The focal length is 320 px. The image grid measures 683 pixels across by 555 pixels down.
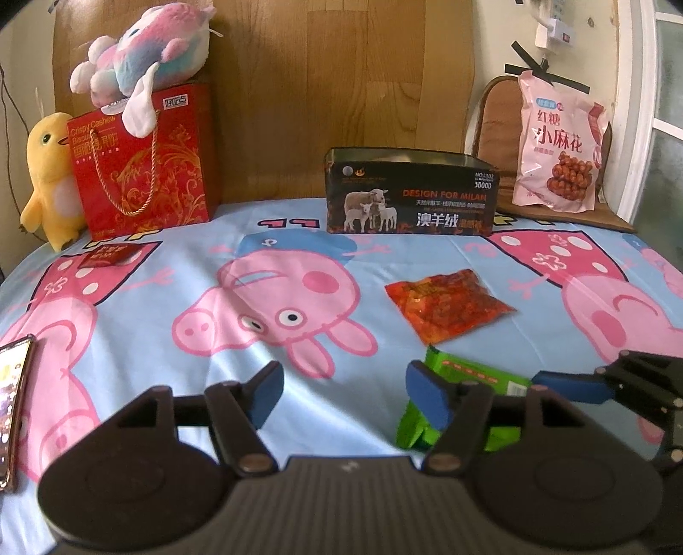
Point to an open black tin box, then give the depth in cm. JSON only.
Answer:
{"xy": [410, 196], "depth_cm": 33.6}

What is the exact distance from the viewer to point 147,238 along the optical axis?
0.370 m

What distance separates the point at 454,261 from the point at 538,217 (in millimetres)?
232

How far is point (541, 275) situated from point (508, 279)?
4.6cm

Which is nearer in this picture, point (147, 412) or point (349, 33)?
point (147, 412)

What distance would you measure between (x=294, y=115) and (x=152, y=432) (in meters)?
0.481

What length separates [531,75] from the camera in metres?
0.365

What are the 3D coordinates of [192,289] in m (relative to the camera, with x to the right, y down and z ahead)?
(-0.134, 0.010, 0.264)

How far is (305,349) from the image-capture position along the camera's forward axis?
21.0 centimetres

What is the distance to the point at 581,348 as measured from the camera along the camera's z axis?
197 mm

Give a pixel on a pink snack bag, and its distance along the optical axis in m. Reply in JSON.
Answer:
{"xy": [558, 145], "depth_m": 0.393}

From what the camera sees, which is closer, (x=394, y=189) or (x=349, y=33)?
(x=394, y=189)

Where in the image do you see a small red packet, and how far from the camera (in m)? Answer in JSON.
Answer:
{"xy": [109, 255], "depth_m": 0.317}

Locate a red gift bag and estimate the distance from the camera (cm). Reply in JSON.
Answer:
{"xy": [145, 166], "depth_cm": 34.5}

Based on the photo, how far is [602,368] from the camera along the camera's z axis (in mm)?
140

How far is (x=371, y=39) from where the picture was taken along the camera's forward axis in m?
0.378

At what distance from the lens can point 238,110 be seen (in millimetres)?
428

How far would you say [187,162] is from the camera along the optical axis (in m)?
0.361

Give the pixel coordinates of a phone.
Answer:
(15, 406)

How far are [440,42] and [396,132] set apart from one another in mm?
174

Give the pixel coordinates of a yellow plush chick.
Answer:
(47, 175)

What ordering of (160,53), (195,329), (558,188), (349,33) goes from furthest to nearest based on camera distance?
(558,188) → (349,33) → (160,53) → (195,329)

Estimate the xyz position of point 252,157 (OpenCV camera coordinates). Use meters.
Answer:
(-0.143, -0.195, 0.475)
